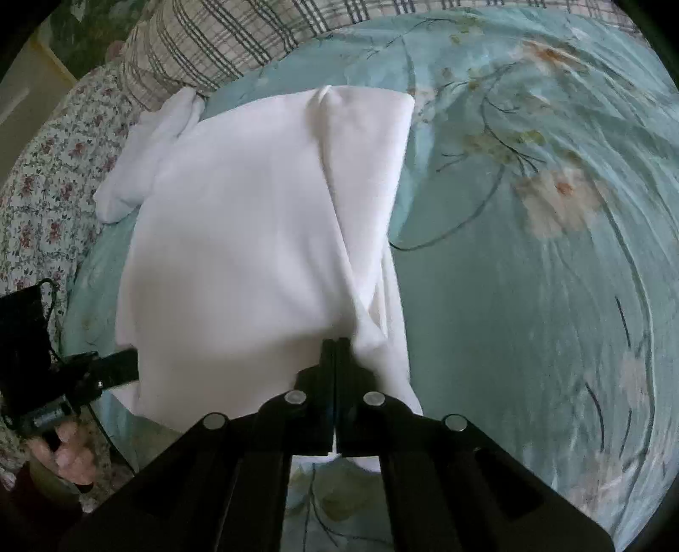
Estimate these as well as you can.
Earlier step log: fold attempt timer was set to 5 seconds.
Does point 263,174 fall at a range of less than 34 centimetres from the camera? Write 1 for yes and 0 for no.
1
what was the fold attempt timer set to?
It was set to 5 seconds.
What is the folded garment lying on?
It is lying on a floral bedspread.
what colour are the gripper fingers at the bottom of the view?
Black
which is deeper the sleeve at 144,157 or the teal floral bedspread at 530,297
the sleeve
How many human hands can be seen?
One hand
